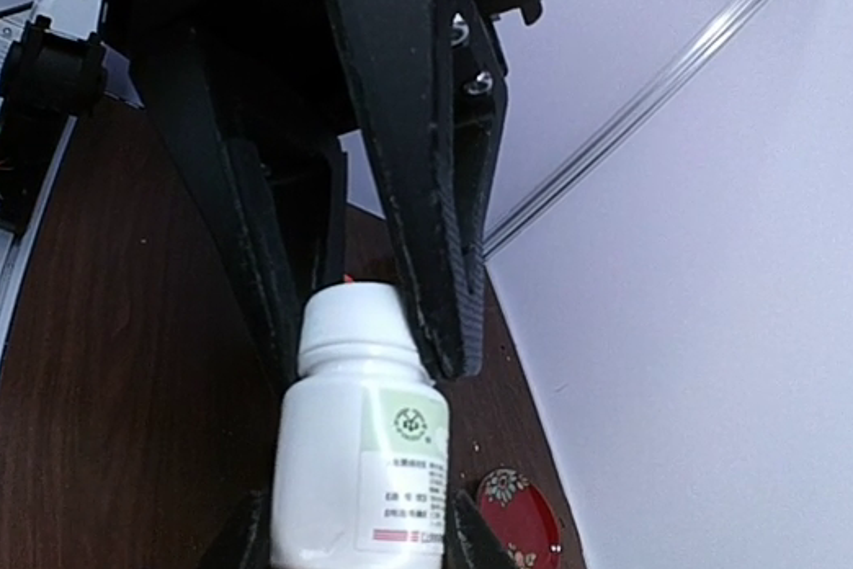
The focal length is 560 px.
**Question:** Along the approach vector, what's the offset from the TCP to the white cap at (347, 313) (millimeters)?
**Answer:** 14 millimeters from the fingertips.

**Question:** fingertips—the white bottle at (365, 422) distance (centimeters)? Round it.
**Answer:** Distance is 3 centimeters.

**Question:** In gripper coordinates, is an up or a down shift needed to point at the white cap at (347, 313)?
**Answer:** It's up in the gripper's frame.

